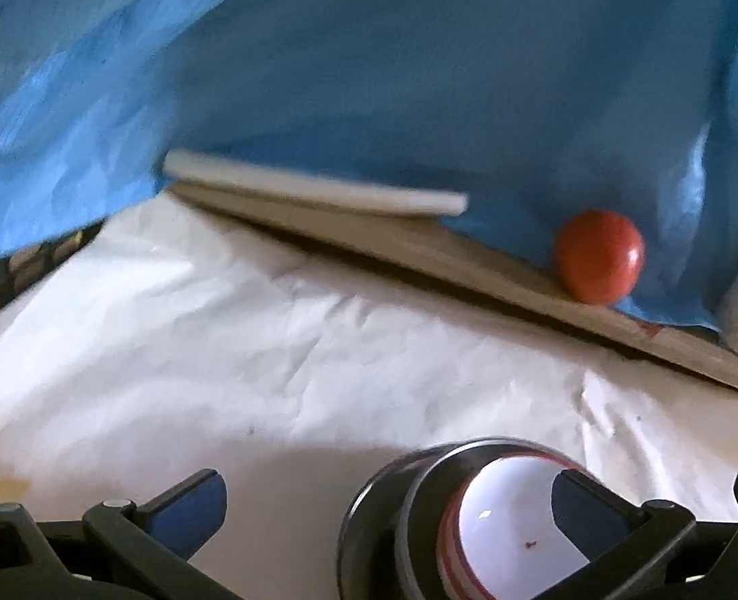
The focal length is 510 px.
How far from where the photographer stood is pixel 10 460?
208 mm

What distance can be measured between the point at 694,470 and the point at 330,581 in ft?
0.99

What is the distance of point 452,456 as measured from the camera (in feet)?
0.74

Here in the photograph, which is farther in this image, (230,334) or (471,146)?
(471,146)

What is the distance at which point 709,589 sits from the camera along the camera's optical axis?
0.175ft

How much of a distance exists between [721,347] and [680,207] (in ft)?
0.42

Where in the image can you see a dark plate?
[357,544]

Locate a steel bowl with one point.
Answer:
(418, 537)

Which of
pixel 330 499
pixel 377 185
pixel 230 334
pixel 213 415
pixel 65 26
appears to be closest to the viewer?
pixel 65 26

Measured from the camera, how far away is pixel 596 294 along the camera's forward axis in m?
0.35

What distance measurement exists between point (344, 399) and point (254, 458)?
7.5 cm

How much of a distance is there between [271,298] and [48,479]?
21.3 cm

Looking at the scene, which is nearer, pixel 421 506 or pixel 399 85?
pixel 421 506

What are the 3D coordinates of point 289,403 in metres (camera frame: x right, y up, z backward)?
(-0.049, -0.063, -0.305)

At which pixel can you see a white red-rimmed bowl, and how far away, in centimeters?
[509, 537], 19.2 centimeters

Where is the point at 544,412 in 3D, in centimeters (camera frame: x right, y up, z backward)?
(12.9, -8.1, -35.0)

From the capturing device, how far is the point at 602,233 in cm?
33.4

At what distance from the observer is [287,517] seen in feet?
0.79

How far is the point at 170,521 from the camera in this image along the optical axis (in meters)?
0.10

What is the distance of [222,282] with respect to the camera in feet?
1.27
